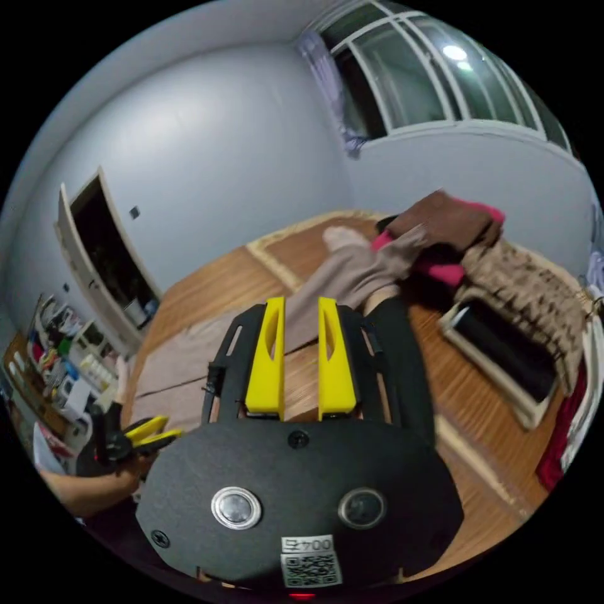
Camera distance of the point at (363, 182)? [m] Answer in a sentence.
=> It's 1.81m away.
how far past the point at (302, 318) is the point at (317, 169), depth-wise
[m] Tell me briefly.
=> Roughly 1.33m.
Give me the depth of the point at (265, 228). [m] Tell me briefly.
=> Somewhere near 1.86m.
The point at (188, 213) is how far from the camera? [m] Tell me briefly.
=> Approximately 1.47m.
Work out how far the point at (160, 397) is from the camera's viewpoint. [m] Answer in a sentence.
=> I'd say 0.37m.
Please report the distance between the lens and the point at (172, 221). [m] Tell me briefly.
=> Approximately 1.44m.
